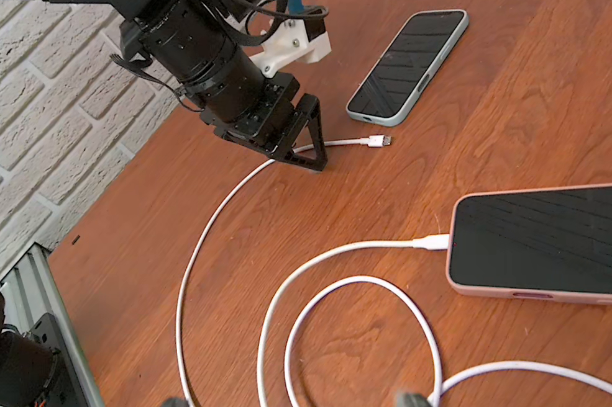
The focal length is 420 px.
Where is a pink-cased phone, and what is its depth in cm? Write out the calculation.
Position in the image: (598, 237)
Edges: (602, 304), (610, 184)
Apparent span = √((610 − 602)² + (304 − 184)²) = 120 px
Real span ≈ 7.7 cm
Depth = focal length × real span ÷ apparent span = 420 × 7.7 ÷ 120 = 26.9 cm
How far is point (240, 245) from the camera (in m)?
0.44
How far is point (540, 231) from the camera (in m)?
0.28
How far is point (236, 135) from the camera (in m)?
0.39
